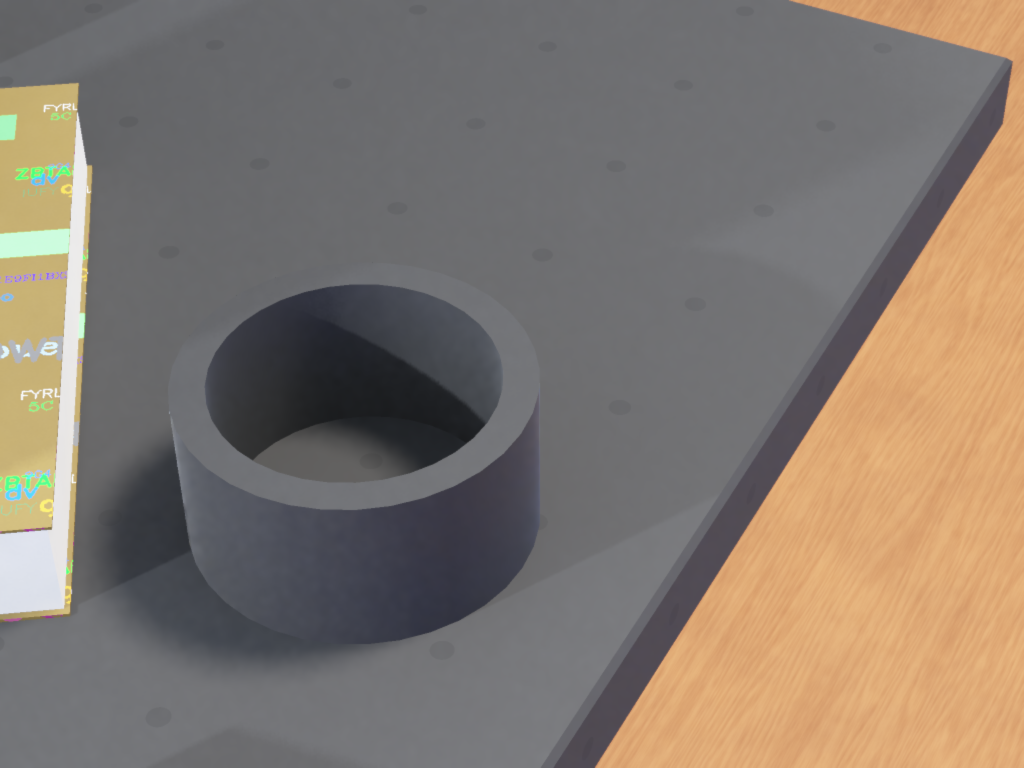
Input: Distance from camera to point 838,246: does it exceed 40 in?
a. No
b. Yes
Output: a
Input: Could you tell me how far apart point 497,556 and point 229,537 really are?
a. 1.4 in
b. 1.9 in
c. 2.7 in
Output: c
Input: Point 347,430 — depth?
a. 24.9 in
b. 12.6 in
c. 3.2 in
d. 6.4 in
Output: a
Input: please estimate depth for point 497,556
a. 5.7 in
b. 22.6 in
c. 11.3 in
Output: b
